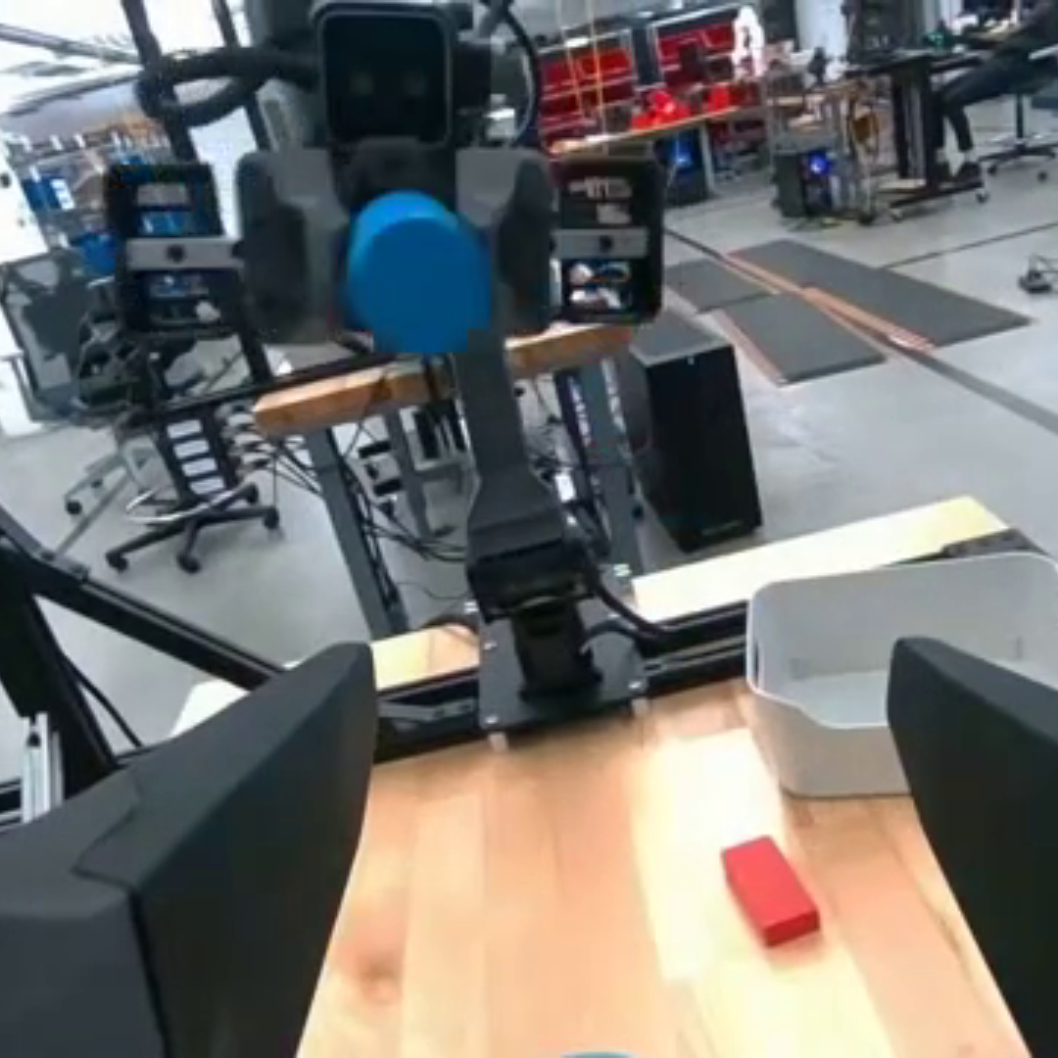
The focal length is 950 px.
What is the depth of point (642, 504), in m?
2.725
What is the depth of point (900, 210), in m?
5.582
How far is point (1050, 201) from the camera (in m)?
5.112
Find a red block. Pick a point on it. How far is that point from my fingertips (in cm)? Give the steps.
Where the fingertips would meet: at (648, 680), depth ~ 10.9 cm
Red block: at (759, 877), depth ~ 50.5 cm
Ahead = object depth - fingertip depth = 50.5 - 10.9 = 39.6 cm
Right of the fingertips ~ 9.8 cm
Down from the fingertips ~ 17.3 cm
Straight-line distance = sqrt(ahead**2 + right**2 + down**2) = sqrt(39.6**2 + 9.8**2 + 17.3**2) = 44.3 cm
